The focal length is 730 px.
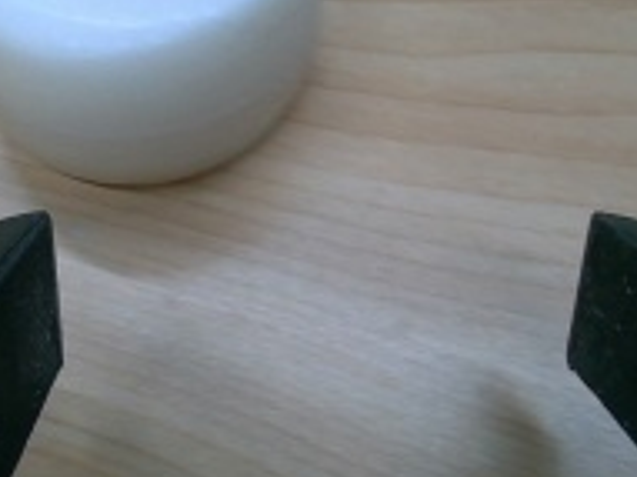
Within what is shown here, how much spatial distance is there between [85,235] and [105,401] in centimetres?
3.1

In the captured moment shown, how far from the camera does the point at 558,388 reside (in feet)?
0.39

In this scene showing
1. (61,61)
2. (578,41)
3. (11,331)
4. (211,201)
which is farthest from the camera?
(578,41)

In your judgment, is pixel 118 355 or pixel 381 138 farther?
pixel 381 138

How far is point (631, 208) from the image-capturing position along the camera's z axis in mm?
136

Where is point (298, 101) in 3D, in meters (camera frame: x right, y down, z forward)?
(-0.004, -0.027, 0.145)

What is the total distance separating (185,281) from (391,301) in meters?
0.04

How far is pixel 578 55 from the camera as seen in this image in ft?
0.51

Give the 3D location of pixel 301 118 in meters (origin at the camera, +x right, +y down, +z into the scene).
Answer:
(-0.004, -0.024, 0.142)

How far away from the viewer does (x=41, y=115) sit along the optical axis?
0.370 ft

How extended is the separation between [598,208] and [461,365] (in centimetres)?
4.1

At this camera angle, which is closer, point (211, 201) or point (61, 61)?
point (61, 61)

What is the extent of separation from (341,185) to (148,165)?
1.41 inches

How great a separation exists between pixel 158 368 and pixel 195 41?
0.170 ft

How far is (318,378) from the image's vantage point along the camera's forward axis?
117mm

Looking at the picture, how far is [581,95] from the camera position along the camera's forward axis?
14.9cm

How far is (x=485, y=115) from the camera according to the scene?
5.72 inches

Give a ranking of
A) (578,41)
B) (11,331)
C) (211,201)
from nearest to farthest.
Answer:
(11,331)
(211,201)
(578,41)

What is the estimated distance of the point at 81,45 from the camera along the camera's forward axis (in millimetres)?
105

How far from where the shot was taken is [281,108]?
0.13m

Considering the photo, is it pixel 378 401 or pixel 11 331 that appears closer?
pixel 11 331

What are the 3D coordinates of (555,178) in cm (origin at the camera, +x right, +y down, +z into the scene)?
(4.3, -1.1, 13.9)

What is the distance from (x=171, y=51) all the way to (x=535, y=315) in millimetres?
73
